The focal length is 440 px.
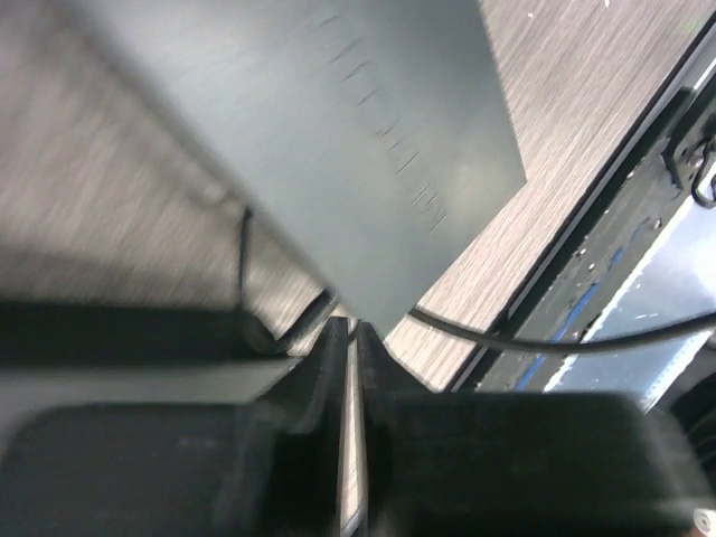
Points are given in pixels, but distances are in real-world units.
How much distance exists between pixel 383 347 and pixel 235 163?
62 millimetres

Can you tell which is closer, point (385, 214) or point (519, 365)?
point (385, 214)

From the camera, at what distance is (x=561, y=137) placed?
9.67 inches

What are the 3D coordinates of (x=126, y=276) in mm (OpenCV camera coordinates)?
(-80, 2, 151)

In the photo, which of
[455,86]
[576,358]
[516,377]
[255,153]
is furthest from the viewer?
[576,358]

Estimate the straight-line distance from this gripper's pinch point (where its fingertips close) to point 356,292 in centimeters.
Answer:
1.9

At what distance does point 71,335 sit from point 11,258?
1.13 inches

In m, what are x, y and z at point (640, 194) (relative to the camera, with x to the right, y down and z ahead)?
(0.215, -0.059, 0.332)

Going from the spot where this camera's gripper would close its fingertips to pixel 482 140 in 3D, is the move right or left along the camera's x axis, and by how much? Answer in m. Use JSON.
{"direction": "right", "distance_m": 0.051}

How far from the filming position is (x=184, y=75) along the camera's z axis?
10.1 cm

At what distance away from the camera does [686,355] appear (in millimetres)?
662

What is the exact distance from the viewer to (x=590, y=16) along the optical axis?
8.38 inches

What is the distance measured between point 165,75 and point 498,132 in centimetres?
12.4

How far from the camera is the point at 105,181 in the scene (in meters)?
0.13

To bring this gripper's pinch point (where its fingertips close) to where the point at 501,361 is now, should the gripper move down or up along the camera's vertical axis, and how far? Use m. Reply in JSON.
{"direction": "down", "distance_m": 0.053}

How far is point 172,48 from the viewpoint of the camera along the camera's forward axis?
0.320 feet

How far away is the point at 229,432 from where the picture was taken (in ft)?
0.11

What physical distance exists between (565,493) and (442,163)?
0.14 metres

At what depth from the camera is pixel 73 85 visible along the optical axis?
0.12 metres

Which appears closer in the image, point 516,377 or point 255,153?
point 255,153

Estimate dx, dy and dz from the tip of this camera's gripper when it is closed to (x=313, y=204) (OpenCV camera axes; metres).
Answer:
(-0.011, -0.039, -0.011)

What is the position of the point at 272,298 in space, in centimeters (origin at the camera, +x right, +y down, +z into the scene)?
(-3.7, 1.2, 19.0)

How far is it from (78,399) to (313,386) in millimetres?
80

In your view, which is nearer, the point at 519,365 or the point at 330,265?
the point at 330,265

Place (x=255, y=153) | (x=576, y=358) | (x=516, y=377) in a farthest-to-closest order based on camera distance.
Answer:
(x=576, y=358)
(x=516, y=377)
(x=255, y=153)

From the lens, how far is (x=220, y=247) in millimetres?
165

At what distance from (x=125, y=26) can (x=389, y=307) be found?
12.7 centimetres
